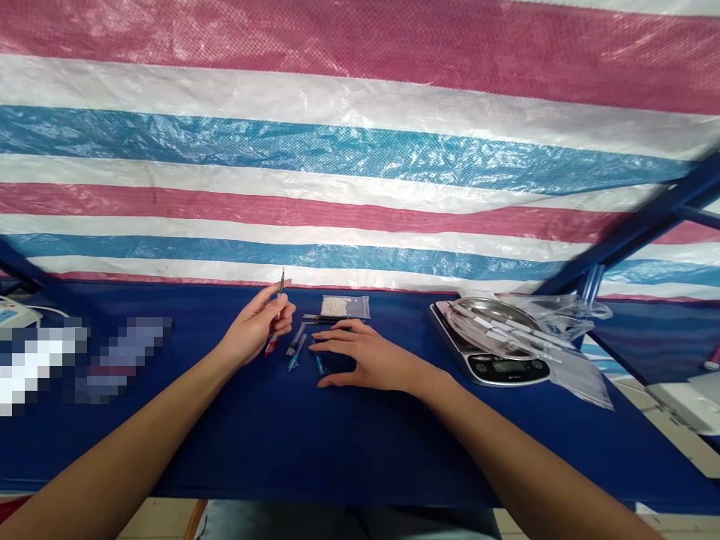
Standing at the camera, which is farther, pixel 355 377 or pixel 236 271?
pixel 236 271

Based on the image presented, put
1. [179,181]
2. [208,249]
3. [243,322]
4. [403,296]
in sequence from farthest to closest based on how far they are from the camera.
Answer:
[403,296] → [208,249] → [179,181] → [243,322]

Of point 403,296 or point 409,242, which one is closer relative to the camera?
point 409,242

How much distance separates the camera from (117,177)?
334 millimetres

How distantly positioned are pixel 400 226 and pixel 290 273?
0.885ft

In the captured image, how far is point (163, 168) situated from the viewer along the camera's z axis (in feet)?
1.094

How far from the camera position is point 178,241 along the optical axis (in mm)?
445

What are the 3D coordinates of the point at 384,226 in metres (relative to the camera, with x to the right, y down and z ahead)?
(0.043, -0.105, 0.439)

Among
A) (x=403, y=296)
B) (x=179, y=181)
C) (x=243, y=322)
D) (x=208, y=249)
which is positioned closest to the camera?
(x=243, y=322)

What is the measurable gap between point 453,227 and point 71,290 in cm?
88.2

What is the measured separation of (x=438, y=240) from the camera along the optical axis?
49.5cm

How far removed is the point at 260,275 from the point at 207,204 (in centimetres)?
21.7

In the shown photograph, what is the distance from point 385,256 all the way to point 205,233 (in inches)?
14.89

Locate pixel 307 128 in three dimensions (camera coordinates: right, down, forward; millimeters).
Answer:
(-73, -254, 310)

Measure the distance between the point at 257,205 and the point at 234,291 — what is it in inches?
10.69

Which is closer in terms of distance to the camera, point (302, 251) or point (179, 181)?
point (179, 181)

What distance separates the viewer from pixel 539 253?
1.624 feet

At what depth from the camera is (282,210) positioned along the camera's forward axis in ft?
1.305

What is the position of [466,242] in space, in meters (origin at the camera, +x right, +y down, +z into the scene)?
(0.204, -0.072, 0.494)

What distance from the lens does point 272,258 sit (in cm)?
49.8

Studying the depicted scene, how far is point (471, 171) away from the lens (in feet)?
1.186

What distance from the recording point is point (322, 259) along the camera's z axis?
1.638 ft

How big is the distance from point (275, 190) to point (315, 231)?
0.404 ft
